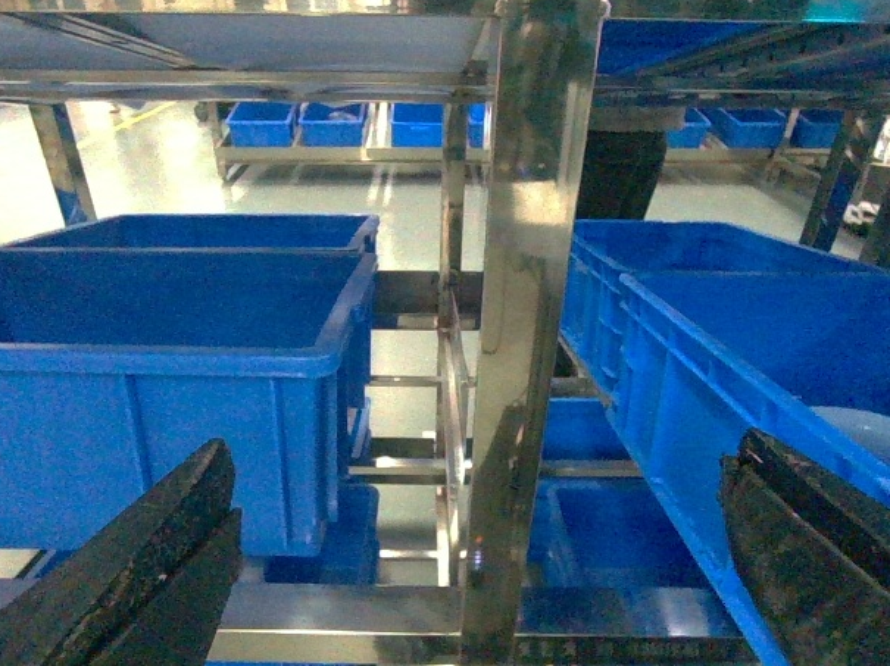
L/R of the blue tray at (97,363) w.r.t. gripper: left
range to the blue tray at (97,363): 15 inches
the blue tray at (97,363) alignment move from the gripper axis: 9 inches to the left / 6 inches down
